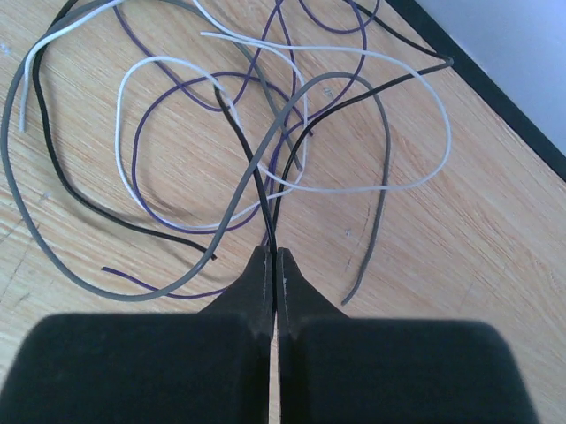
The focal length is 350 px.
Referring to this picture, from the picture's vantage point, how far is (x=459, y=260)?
25.1 cm

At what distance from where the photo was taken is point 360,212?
0.735 ft

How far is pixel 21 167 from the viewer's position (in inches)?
6.60

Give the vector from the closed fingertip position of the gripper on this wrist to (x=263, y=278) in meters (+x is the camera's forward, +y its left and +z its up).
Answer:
(-0.046, -0.003, -0.002)

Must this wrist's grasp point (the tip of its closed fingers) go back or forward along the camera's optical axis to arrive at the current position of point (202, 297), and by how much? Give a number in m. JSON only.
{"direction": "forward", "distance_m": 0.044}

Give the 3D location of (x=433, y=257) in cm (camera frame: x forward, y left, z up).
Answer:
(24.3, -11.5, -3.4)

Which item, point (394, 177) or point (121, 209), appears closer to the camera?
point (121, 209)

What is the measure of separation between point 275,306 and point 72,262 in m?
0.133

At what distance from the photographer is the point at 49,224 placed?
17.0 centimetres

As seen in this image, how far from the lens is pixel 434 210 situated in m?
0.243

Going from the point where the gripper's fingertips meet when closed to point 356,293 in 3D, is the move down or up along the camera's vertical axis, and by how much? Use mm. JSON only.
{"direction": "down", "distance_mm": 37}

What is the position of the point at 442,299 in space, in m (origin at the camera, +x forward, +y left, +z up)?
(0.246, -0.124, -0.066)

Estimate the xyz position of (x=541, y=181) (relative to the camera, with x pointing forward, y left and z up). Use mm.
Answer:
(279, -226, 24)

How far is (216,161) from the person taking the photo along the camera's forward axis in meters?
0.196

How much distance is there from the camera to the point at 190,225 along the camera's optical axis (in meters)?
0.191

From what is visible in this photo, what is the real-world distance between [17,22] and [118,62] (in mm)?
45

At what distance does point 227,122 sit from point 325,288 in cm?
11.7

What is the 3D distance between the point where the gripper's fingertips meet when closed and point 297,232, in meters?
0.065

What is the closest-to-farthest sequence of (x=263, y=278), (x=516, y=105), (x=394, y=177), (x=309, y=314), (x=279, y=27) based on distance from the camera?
1. (x=309, y=314)
2. (x=263, y=278)
3. (x=279, y=27)
4. (x=394, y=177)
5. (x=516, y=105)

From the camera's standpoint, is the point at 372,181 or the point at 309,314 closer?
the point at 309,314

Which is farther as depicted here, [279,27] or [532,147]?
[532,147]

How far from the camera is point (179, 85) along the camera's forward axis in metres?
0.190

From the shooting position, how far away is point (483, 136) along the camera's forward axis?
0.258m

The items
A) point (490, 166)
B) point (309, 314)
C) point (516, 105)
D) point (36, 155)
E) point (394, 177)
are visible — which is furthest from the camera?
point (516, 105)

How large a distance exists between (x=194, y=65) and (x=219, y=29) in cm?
2.8

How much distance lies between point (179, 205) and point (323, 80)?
0.118 metres

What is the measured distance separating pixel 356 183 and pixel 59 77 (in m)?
0.175
